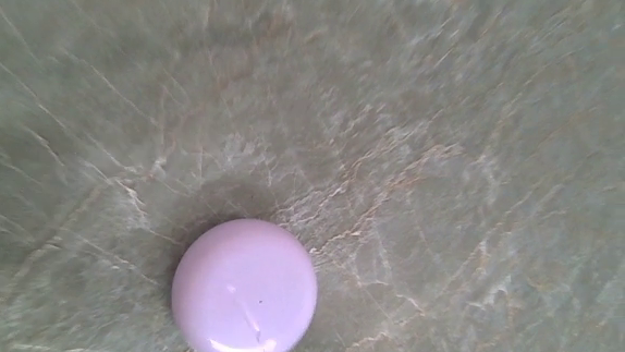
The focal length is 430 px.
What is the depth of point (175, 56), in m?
0.132
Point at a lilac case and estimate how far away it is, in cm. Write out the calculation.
Position in the image: (244, 294)
Opposite edges: (191, 346), (296, 241)
Size in pixels = √((296 - 191)² + (346 - 241)²) = 148 px
True size ≈ 4.8 cm
Depth = focal length · true size / size in pixels = 430 · 4.8 / 148 = 13.9 cm
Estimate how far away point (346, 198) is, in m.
0.173
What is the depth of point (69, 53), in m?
0.118
